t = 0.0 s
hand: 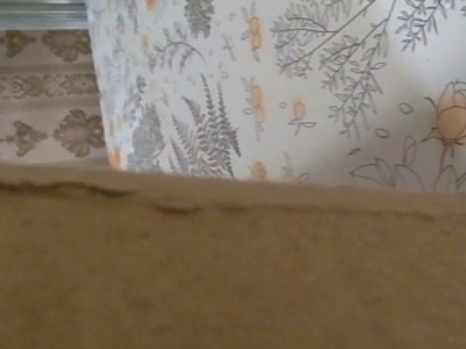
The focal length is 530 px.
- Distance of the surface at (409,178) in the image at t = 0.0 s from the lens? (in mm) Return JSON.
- {"estimate_mm": 183}
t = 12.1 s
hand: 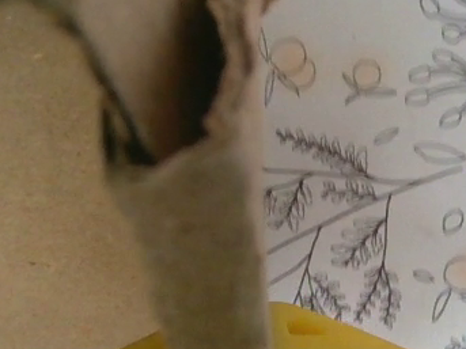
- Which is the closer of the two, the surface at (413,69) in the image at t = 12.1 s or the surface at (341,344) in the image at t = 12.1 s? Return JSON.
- {"estimate": "surface at (341,344) in the image at t = 12.1 s"}
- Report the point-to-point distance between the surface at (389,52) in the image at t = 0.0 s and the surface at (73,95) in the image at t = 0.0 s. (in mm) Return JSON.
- {"estimate_mm": 627}
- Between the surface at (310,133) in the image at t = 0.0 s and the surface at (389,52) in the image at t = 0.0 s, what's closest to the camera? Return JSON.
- {"estimate": "surface at (389,52) in the image at t = 0.0 s"}
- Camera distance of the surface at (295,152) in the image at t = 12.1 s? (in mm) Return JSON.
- {"estimate_mm": 140}
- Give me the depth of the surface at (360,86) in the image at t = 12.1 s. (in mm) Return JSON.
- {"estimate_mm": 129}
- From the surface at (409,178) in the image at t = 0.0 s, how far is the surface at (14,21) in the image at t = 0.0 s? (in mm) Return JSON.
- {"estimate_mm": 679}
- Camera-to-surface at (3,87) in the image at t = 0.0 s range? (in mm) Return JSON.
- {"estimate_mm": 709}
